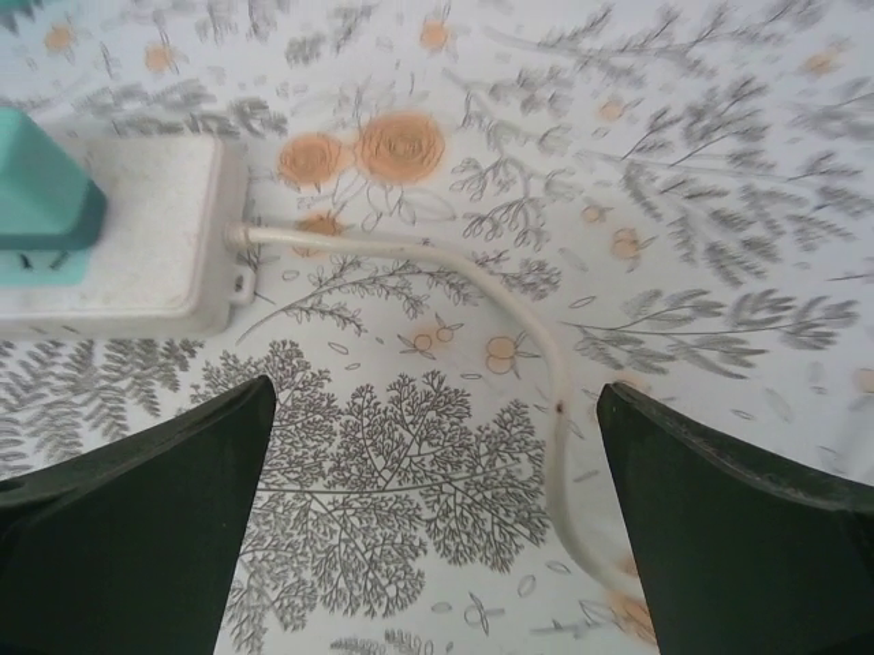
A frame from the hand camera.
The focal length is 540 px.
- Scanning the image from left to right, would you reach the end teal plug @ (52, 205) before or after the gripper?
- Before
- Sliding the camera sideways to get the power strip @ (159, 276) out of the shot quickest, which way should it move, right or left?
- Right
